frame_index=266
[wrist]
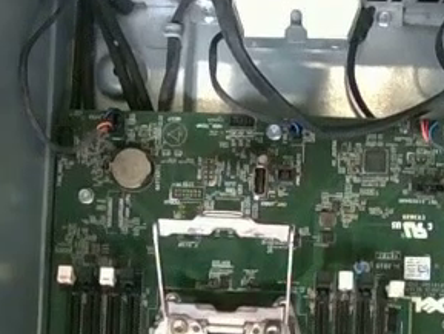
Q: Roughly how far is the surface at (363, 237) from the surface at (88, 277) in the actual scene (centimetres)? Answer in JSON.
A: {"answer_cm": 13.7}
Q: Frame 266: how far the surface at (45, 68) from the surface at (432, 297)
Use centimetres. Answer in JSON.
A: {"answer_cm": 22.2}
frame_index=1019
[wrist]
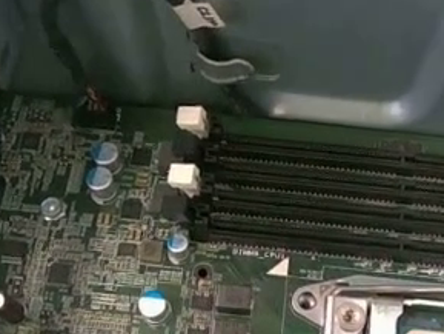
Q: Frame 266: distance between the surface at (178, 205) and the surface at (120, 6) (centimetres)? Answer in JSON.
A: {"answer_cm": 11.3}
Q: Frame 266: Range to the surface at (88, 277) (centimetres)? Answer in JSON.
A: {"answer_cm": 29.8}
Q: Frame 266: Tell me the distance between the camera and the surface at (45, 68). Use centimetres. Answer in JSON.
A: {"answer_cm": 31.3}
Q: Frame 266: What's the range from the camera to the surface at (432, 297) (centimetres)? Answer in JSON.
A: {"answer_cm": 29.3}
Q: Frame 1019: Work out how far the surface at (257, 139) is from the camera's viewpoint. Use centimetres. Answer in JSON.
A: {"answer_cm": 20.2}
